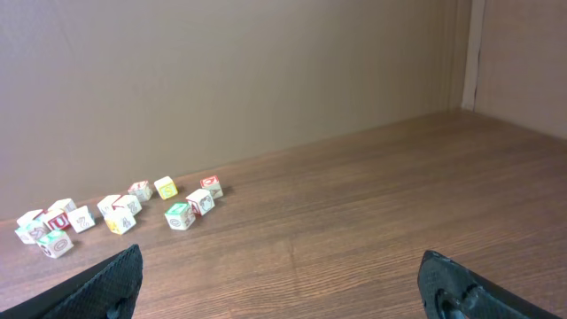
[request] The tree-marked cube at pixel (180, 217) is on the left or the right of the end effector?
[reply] Left.
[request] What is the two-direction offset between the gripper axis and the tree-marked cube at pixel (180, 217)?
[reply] Left: 0.153 m, down: 0.188 m.
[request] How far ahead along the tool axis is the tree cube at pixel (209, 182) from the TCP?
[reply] 0.360 m.
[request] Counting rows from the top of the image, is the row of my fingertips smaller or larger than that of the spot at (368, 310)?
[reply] Smaller.
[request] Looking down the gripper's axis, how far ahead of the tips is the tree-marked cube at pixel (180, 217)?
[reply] 0.281 m.
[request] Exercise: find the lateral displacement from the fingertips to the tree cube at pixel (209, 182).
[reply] Left: 0.125 m.
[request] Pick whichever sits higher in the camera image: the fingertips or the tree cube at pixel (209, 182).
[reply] The tree cube at pixel (209, 182).
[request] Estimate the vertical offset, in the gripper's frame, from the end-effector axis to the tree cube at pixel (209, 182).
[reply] Down: 0.172 m.
